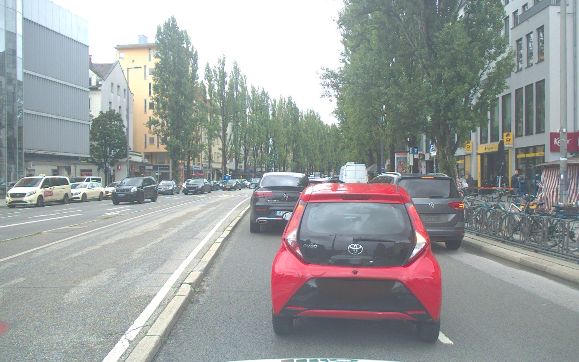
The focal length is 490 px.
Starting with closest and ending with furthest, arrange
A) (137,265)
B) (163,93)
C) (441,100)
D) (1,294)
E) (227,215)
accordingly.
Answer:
(1,294), (137,265), (227,215), (441,100), (163,93)

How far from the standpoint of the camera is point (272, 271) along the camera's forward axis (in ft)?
26.1

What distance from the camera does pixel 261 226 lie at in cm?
1299

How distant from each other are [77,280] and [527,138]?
117 feet

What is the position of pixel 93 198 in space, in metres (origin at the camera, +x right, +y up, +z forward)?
(-15.47, -1.47, 37.54)

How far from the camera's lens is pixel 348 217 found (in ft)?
18.3

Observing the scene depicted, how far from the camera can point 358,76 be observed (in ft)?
105

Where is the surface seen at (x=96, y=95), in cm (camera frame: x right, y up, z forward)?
(-3019, 1194, 7419)

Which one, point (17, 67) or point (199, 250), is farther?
point (17, 67)

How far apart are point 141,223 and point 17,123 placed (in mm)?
33581

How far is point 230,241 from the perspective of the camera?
11.4m

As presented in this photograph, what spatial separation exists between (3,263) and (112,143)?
211ft

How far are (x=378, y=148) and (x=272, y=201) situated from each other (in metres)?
42.5

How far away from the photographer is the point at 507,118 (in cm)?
4020

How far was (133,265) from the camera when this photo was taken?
310 inches

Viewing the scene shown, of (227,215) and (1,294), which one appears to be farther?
(227,215)

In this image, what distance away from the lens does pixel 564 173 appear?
1669 cm

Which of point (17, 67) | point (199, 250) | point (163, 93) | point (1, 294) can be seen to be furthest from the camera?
point (163, 93)

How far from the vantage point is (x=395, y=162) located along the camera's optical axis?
46.0 metres

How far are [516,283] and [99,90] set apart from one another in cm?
7570

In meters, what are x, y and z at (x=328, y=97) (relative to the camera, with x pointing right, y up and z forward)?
(2.25, 5.05, 32.18)

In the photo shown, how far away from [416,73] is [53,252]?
26732 millimetres
